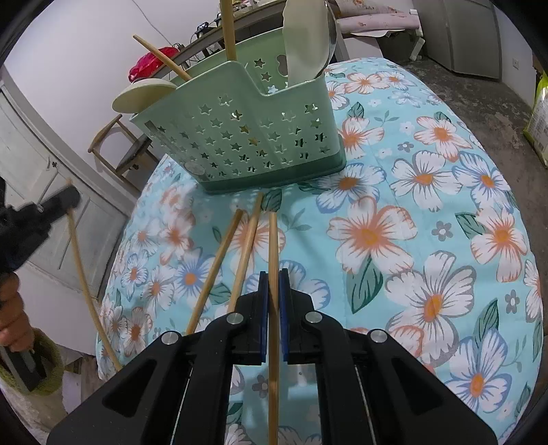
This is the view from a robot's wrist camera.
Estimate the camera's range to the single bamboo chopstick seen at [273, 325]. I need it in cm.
Around 10.9 cm
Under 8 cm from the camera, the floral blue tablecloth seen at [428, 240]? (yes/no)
No
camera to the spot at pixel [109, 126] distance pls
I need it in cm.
Around 111.9 cm
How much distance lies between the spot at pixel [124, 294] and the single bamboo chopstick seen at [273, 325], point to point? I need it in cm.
Around 25.0 cm
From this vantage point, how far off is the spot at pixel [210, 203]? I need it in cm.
Around 23.5 cm
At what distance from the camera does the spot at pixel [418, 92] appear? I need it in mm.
Around 196 mm
